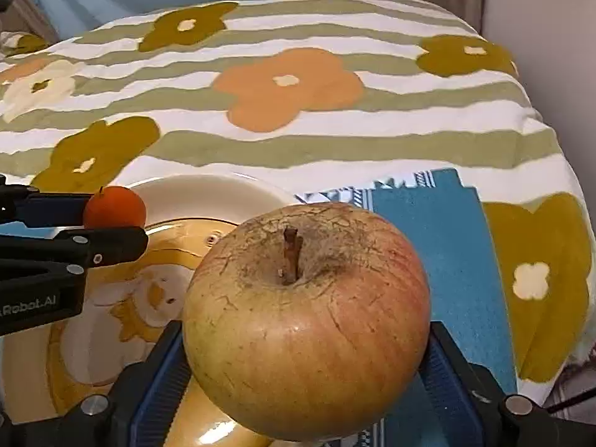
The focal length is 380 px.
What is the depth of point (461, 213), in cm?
23.1
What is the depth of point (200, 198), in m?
0.235
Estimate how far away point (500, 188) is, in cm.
48.2
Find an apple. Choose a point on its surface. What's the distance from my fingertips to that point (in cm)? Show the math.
Where the fingertips would meet: pixel (306, 335), depth ≈ 12.9 cm
Apple: pixel (305, 320), depth ≈ 7.9 cm
Forward = object depth − fingertip depth = 7.9 − 12.9 = -5.0 cm
Right of the fingertips ≈ -0.1 cm
Down from the fingertips ≈ -1.7 cm
Total distance = √(forward² + right² + down²) = √((-5.0)² + (-0.1)² + (-1.7)²) = 5.3 cm
